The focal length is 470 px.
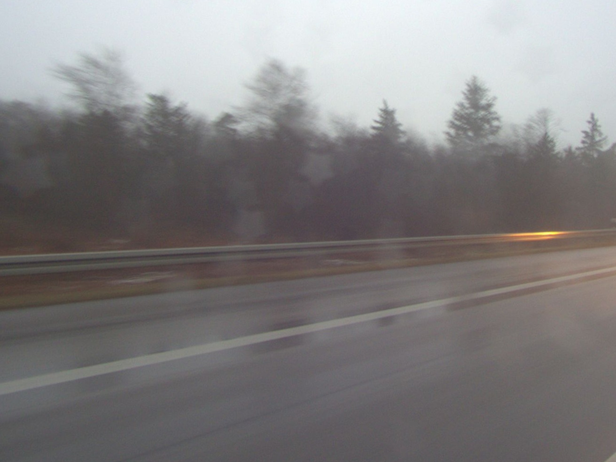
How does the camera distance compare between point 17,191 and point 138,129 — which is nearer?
point 17,191

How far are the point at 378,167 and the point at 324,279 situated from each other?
26.2 meters

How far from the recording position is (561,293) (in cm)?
845

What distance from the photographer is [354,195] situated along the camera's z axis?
34.2 meters

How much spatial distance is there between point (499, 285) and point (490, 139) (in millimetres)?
36088

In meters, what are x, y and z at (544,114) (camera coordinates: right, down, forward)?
(30.61, -14.44, 58.25)

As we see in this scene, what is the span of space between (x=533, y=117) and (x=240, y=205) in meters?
43.9

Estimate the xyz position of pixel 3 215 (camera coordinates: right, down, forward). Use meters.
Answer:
(-21.32, -1.10, 33.91)

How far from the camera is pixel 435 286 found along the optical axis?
30.4 feet

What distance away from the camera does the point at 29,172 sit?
46693 mm

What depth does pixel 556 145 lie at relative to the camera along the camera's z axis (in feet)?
193

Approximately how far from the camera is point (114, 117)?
53075 millimetres

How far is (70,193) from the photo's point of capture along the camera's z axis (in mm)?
36481

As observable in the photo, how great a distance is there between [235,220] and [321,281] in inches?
1147

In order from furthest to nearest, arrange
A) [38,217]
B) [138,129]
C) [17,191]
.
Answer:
[138,129], [17,191], [38,217]

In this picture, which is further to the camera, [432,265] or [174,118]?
[174,118]

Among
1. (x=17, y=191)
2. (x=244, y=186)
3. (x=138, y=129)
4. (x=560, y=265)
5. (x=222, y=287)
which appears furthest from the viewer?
(x=138, y=129)

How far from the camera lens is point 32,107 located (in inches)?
2621

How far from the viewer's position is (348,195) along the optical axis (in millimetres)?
34161

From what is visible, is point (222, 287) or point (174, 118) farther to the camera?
point (174, 118)

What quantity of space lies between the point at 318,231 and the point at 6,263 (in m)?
24.4

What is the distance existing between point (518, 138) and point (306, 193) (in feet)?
74.1

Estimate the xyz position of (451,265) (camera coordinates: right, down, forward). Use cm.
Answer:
(411, 95, 1320)
